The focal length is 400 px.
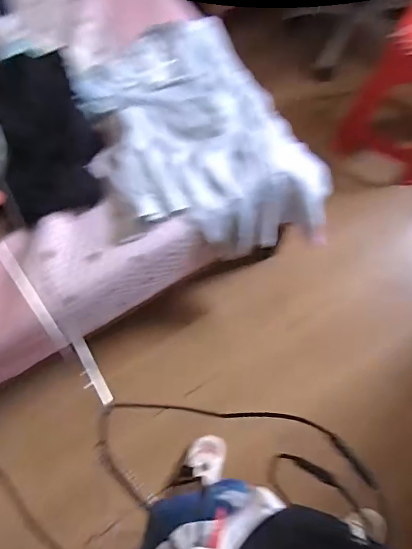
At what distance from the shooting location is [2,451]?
119.8 cm

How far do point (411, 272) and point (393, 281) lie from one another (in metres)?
0.075

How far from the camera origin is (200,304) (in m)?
1.565

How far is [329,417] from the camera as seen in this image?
5.590 ft

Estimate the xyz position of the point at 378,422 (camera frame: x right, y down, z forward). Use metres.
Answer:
(0.708, 0.609, 1.649)

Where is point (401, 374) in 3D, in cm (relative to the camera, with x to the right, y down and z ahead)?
(79.2, 40.7, 163.3)

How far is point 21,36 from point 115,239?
603 mm

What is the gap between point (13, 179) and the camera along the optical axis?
84.7 centimetres

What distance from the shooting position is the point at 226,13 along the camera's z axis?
1.524 metres

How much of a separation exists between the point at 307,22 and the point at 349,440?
1665 millimetres

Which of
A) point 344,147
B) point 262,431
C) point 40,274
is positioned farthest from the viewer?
point 344,147

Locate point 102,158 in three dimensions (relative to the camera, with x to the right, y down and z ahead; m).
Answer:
(-0.227, -0.255, 0.883)

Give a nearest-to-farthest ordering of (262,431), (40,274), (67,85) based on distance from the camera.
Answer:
(40,274) → (67,85) → (262,431)

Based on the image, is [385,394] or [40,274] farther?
[385,394]

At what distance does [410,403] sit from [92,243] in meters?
1.444

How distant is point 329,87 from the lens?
1577mm

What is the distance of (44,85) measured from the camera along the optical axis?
838 millimetres

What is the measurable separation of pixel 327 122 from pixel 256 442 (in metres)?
1.248

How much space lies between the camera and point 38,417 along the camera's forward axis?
1269mm

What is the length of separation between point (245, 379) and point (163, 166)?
1043 mm

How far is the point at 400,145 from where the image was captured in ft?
4.814

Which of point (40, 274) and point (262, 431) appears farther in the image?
point (262, 431)

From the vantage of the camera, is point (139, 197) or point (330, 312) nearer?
point (139, 197)
